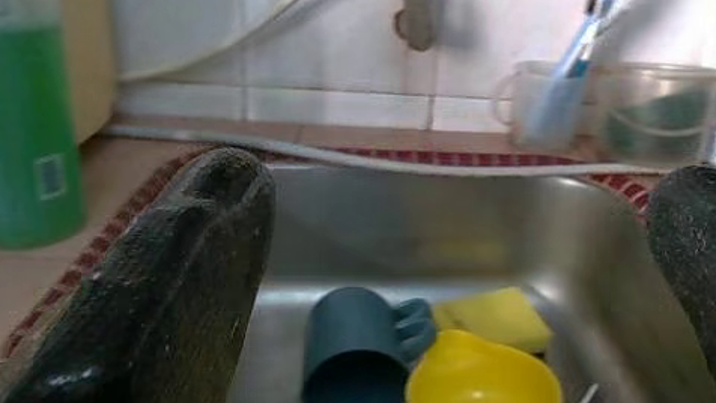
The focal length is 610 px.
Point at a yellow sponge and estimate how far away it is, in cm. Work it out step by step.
Location: (500, 312)
Edges: (447, 300), (548, 326)
Size in the image = √((548 − 447)² + (326 − 300)²) = 104 px
Real size ≈ 9.5 cm
Distance from the camera = focal length × real size / size in the image = 610 × 9.5 / 104 = 55.7 cm
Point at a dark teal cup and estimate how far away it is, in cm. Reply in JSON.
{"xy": [354, 357], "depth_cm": 47.0}
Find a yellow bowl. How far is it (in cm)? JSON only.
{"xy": [485, 387], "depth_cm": 44.4}
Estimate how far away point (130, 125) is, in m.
0.572
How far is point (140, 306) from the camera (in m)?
0.061
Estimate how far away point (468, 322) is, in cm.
54.7
